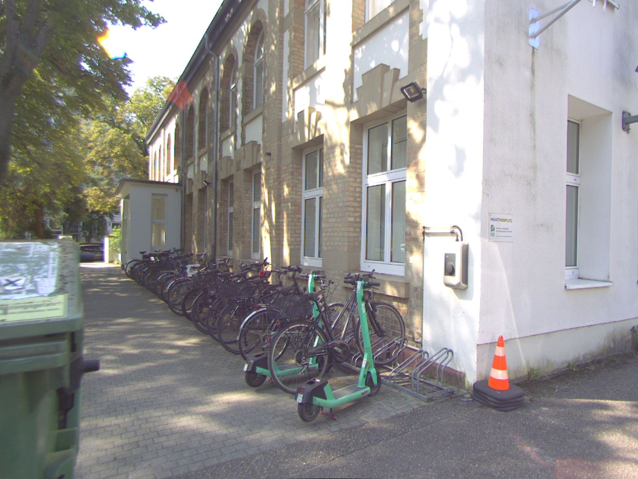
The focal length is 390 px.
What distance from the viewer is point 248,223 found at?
1061 cm

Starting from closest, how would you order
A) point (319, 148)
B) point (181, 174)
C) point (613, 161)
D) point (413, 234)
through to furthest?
point (413, 234) → point (613, 161) → point (319, 148) → point (181, 174)

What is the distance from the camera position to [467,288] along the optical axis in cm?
398

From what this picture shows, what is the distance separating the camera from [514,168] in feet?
13.8

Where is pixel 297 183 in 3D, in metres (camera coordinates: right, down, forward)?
(-0.44, -1.09, 8.05)

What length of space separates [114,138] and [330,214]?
30.0 metres

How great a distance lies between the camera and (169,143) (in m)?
19.3

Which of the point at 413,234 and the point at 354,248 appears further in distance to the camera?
the point at 354,248

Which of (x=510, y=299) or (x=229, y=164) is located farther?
(x=229, y=164)

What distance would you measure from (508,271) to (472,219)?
2.52 ft

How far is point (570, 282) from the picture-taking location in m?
5.48

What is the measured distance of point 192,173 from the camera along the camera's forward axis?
49.5ft

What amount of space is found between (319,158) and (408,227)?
2518 mm

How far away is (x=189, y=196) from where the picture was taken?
656 inches

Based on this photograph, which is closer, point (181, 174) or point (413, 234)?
point (413, 234)

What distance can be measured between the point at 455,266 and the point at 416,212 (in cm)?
104

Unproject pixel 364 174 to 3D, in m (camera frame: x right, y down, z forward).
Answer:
(0.72, -0.98, 6.18)

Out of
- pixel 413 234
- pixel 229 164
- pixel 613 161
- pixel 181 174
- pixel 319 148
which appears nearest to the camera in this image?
pixel 413 234

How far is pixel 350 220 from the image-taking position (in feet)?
20.4

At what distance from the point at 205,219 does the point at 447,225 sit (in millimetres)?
10145

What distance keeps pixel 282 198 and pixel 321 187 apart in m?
1.65

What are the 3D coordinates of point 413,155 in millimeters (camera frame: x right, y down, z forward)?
(1179, -1003, 4878)

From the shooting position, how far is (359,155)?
20.7ft
